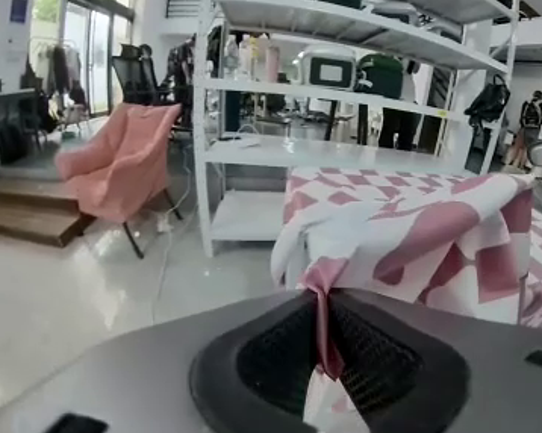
Does the pink chair located at (115, 162) sit beyond the 2.7 m mark from the camera?
Options: Yes | No
No
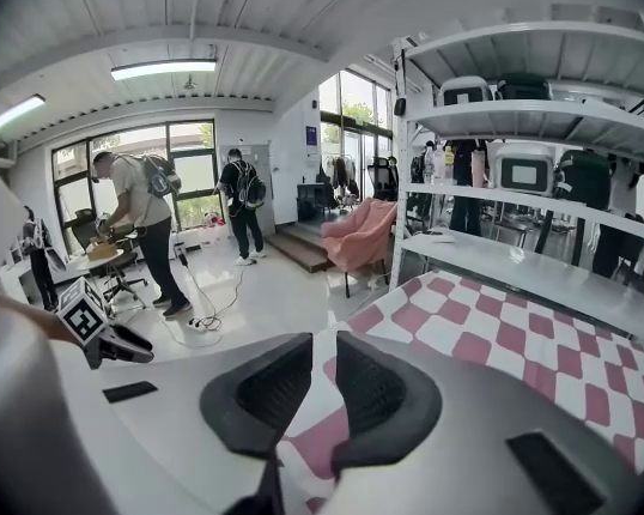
Does point (267, 289) sit beyond the 0.77 m mark from the camera?
Options: No | Yes
Yes
